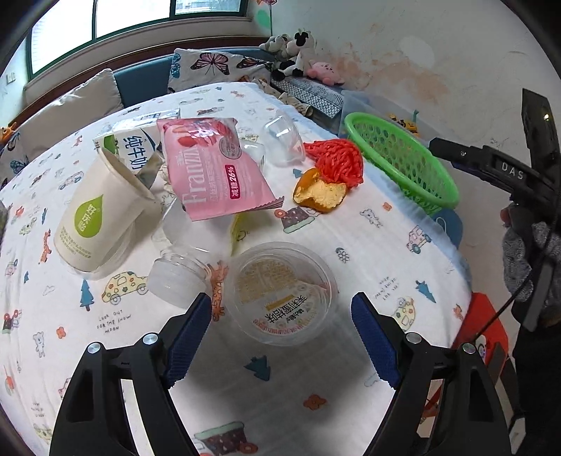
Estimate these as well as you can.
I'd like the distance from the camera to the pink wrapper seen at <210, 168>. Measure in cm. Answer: Roughly 11.9 cm.
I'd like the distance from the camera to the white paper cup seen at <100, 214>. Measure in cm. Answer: 10.7 cm or so.
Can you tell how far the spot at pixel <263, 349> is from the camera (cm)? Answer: It's 13.4 cm away.
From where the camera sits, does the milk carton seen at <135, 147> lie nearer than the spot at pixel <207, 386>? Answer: Nope
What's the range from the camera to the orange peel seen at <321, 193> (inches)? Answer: Maybe 8.1 in.
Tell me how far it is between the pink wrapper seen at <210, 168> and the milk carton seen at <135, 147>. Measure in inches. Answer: approx 5.9 in
